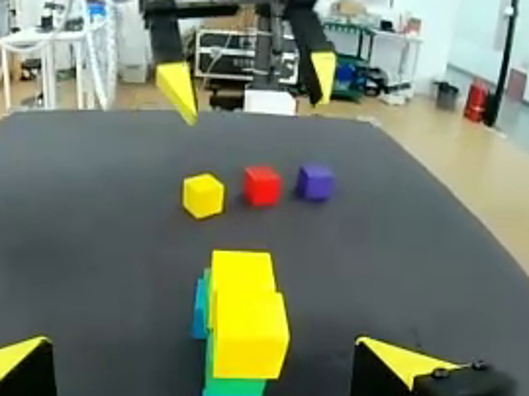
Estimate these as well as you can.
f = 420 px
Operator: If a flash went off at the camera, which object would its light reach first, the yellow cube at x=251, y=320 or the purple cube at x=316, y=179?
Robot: the yellow cube
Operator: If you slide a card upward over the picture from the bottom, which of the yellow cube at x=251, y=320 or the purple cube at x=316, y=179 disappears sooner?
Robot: the yellow cube
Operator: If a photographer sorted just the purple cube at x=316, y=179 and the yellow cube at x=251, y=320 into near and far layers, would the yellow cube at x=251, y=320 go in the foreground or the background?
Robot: the foreground
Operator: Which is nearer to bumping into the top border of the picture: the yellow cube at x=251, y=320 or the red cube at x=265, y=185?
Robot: the red cube
